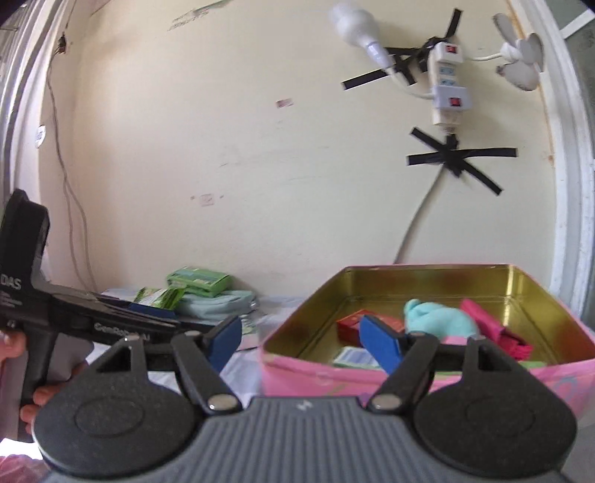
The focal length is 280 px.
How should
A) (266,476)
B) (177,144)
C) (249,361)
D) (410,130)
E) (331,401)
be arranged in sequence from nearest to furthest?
(266,476), (331,401), (249,361), (410,130), (177,144)

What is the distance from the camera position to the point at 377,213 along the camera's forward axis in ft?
1.545

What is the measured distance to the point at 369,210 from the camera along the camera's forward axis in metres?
0.472

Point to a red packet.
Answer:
(348, 325)

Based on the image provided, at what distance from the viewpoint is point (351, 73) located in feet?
1.376

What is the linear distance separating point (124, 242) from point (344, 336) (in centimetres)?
62.9

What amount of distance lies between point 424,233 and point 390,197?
88mm

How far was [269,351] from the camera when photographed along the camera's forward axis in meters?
0.223

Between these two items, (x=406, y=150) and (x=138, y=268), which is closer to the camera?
(x=406, y=150)

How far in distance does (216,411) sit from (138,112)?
743mm

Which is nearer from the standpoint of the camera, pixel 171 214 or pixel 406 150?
pixel 406 150

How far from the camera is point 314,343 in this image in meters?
0.315

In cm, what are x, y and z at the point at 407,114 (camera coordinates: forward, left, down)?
(41.6, -17.9, -24.8)

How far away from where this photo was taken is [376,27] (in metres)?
0.337

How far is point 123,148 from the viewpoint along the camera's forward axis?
1.869 feet

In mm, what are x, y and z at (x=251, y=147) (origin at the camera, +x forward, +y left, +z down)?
(496, 102, -209)

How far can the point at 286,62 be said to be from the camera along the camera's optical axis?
1.443ft

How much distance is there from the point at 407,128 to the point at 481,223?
0.707ft
